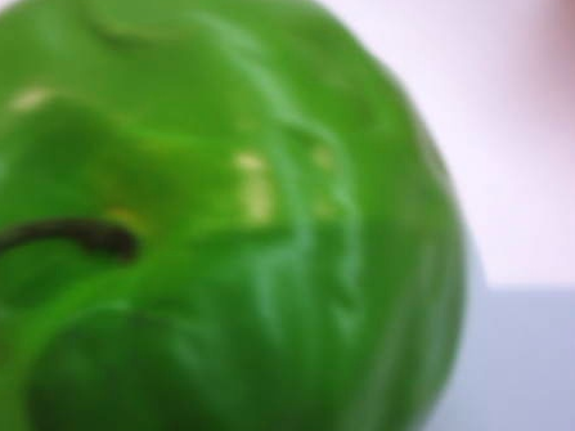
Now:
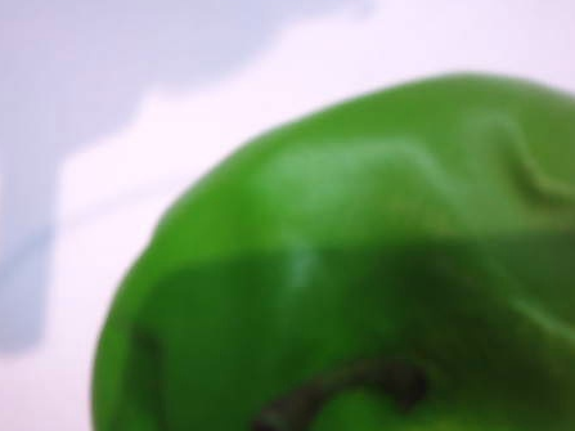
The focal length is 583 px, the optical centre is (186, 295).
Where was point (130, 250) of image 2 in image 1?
out of view
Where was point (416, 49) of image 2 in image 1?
out of view
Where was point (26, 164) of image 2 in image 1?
out of view
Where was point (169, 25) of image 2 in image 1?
out of view
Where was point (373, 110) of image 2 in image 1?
out of view
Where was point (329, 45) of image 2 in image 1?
out of view
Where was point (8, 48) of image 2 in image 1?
out of view
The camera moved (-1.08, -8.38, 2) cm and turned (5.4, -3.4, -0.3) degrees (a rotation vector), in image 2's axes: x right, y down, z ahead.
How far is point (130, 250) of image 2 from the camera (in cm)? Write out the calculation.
Match in image 1: out of view, so can't triangulate
Estimated depth ~ 14.5 cm
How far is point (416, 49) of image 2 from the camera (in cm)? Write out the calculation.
Match in image 1: out of view, so can't triangulate
Estimated depth ~ 12.6 cm
